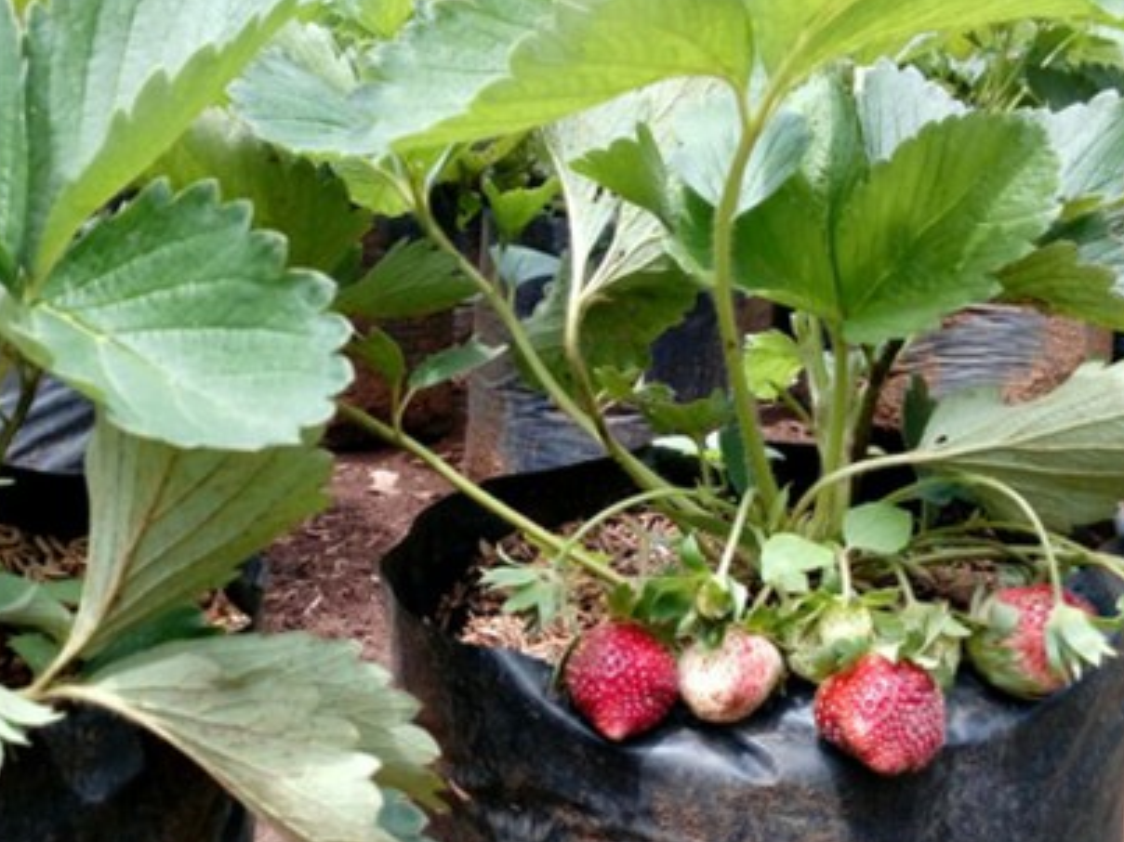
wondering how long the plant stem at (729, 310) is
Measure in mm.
Maybe 103 millimetres.
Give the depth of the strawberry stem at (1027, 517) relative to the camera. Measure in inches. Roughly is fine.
Its depth is about 24 inches.
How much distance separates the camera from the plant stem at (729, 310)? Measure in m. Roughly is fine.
0.57 metres, roughly.
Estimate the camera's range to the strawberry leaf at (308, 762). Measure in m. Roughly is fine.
Close to 0.50 metres.
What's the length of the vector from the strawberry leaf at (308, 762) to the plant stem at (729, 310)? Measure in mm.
Around 158 millimetres.
